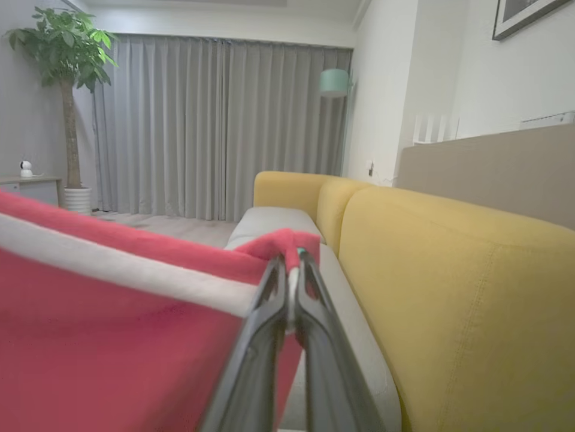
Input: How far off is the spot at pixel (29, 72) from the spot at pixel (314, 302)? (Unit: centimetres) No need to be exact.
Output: Looks like 371 centimetres.
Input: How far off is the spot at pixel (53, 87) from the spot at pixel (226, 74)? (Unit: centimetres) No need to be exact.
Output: Looks like 175 centimetres.
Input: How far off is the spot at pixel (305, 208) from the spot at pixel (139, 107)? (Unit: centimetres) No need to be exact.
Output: Looks like 242 centimetres.
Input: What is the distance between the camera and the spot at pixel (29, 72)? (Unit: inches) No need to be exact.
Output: 105 inches from the camera.
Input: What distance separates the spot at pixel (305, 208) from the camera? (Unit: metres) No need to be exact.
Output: I'd estimate 2.84 metres.
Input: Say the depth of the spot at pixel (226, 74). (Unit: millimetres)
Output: The depth is 3546 millimetres.
